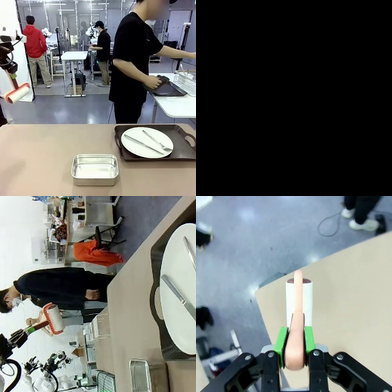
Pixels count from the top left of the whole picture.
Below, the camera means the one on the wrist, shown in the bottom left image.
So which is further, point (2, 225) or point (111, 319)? Point (2, 225)
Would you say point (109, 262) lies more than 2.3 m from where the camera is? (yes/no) Yes
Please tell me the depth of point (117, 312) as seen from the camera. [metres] 1.19 m
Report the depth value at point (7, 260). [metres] 4.54 m
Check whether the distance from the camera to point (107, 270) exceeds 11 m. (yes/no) No
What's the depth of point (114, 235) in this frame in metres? 4.46 m
